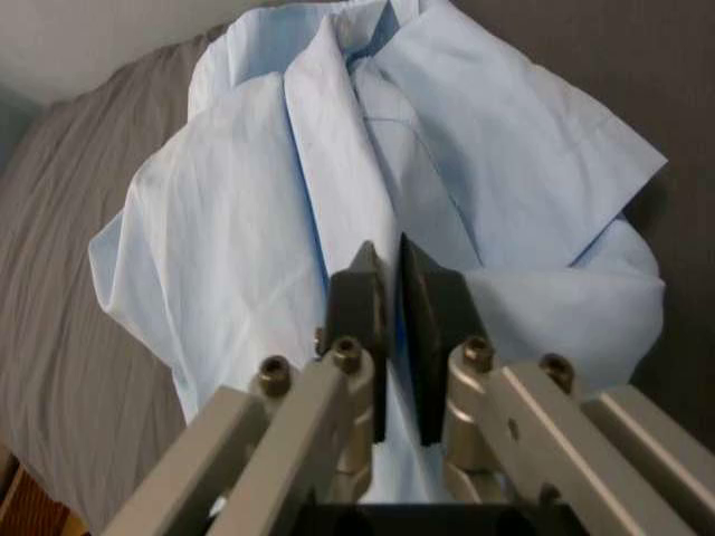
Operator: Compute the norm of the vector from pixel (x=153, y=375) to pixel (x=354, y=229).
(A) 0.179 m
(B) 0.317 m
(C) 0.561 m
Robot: B
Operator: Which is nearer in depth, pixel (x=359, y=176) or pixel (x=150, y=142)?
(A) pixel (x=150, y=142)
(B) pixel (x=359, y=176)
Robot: B
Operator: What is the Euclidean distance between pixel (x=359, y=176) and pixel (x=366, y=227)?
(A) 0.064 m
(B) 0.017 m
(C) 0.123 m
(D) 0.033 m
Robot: B
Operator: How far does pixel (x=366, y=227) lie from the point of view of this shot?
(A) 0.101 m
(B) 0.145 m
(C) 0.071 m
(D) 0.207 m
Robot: B
